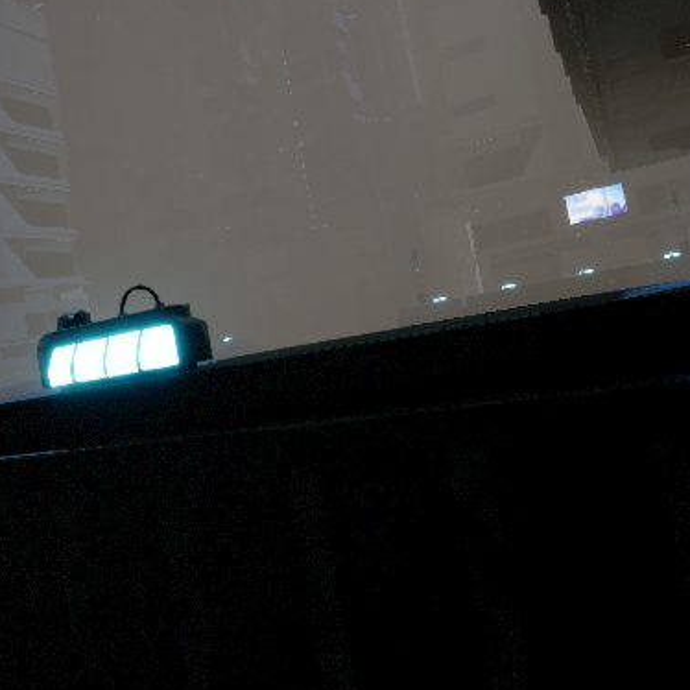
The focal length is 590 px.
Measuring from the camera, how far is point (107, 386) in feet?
13.2

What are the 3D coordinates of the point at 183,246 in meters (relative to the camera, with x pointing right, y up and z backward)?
(-19.09, 12.22, -71.70)

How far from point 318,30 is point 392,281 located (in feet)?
92.1

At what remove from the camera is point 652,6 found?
1257 cm

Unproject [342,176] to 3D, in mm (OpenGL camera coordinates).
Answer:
(-176, 18106, -61080)

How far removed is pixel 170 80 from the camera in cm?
7429

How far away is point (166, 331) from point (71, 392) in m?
0.95

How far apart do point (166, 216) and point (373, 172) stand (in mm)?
26506

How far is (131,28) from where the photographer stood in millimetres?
75146

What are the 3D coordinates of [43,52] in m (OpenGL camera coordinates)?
(-36.69, 36.05, -71.60)

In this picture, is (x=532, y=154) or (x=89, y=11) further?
(x=89, y=11)

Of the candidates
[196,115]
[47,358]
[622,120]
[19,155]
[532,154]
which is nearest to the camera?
[47,358]

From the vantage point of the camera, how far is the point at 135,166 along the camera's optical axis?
258ft

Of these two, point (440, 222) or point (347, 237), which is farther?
point (440, 222)

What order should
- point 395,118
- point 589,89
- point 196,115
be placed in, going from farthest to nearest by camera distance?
1. point 196,115
2. point 395,118
3. point 589,89

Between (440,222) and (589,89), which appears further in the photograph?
(440,222)

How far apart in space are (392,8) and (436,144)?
19.9 meters

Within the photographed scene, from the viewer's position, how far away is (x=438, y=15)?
5742 cm

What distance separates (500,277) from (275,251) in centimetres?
2671

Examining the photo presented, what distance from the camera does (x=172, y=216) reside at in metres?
72.4

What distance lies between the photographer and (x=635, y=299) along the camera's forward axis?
2.49m

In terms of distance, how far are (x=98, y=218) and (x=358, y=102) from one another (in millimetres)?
38526

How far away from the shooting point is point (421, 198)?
2525 inches
